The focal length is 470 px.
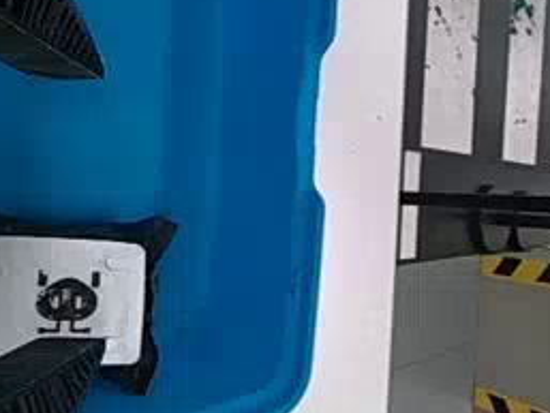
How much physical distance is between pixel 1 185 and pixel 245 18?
16.1 cm

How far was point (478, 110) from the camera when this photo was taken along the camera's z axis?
206.9 cm

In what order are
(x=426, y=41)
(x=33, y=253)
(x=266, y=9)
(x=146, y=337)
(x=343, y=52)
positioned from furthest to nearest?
(x=426, y=41) → (x=343, y=52) → (x=266, y=9) → (x=146, y=337) → (x=33, y=253)

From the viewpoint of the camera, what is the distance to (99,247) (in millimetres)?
204

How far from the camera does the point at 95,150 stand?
9.79 inches

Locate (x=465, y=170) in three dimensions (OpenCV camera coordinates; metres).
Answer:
(0.829, -0.158, 2.024)

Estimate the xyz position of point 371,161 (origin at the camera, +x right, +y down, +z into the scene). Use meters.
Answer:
(0.083, -0.039, 0.403)

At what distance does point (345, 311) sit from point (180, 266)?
0.554ft

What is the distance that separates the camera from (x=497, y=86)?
7.154 feet

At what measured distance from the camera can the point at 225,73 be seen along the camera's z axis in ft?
0.929

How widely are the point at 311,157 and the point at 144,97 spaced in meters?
0.102

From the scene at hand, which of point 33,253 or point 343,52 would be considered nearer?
point 33,253

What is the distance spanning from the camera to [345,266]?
38.9 cm

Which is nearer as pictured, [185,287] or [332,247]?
[185,287]

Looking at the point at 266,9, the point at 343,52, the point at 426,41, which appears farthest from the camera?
the point at 426,41

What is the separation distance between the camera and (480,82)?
6.805 feet

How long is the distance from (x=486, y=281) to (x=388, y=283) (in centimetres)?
194.7

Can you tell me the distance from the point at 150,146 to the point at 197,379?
0.439ft

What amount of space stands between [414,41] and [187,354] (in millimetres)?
1707

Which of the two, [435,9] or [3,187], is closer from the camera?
[3,187]

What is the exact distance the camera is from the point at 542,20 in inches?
97.75

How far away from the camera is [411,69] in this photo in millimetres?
1726

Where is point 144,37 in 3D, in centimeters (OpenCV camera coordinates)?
(-7.4, -9.6, 26.2)
